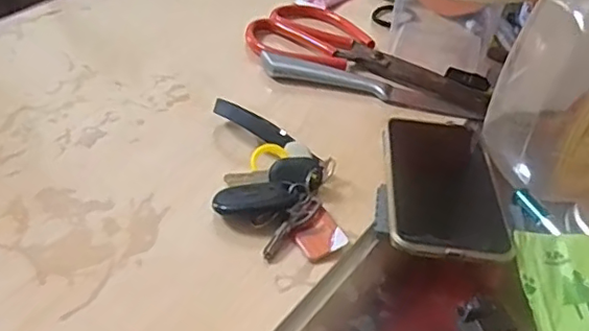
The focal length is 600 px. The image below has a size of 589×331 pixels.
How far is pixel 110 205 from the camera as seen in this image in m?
0.405

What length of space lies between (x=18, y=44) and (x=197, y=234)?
1.015ft

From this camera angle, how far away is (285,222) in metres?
0.394

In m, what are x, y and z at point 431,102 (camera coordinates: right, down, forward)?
(0.119, -0.054, 0.527)

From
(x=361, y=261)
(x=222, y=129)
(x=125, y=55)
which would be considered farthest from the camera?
(x=125, y=55)

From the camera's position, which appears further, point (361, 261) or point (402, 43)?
point (402, 43)

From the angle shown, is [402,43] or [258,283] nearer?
[258,283]

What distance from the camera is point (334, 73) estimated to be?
1.723ft

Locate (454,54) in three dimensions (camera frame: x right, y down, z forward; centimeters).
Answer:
(15.9, -11.0, 60.5)

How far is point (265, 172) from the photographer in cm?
43.0

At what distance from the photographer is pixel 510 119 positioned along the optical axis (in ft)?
1.498

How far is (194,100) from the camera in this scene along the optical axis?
1.668 ft

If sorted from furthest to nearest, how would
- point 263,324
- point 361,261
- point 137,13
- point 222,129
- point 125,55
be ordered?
1. point 137,13
2. point 125,55
3. point 222,129
4. point 361,261
5. point 263,324

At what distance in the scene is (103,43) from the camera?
0.569m

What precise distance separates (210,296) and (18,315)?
11.1 centimetres

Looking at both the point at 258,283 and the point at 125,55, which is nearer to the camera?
the point at 258,283

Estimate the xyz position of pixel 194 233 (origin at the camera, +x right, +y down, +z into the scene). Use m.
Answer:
(-0.067, 0.045, 0.393)

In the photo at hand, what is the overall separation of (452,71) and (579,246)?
20.9 centimetres

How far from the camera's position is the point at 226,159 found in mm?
462

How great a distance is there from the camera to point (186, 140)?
46.8cm

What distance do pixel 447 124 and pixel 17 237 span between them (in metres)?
0.339

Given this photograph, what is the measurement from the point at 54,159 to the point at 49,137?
3.0 centimetres

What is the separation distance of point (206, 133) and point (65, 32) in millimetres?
200
